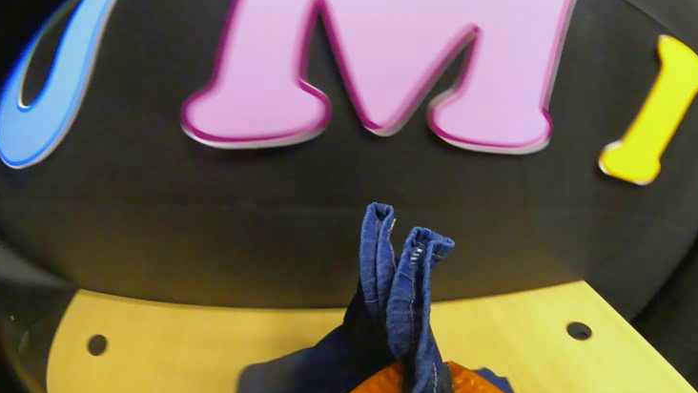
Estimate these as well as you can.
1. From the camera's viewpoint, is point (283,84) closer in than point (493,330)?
yes
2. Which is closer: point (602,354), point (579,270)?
point (602,354)
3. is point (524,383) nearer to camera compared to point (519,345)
yes
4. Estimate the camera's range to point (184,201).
268 millimeters
